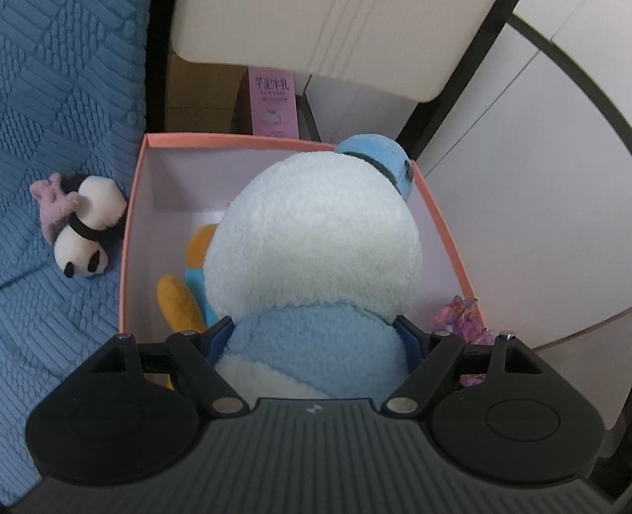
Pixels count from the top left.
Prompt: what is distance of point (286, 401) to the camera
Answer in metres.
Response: Around 0.060 metres

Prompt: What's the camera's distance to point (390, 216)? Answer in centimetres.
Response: Around 12.3 centimetres

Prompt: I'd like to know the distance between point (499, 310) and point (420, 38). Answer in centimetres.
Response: Around 35.0 centimetres

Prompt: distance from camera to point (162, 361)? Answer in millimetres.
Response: Around 81 millimetres

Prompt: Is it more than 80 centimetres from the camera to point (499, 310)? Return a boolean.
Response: False

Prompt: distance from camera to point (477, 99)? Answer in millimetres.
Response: Around 333 millimetres

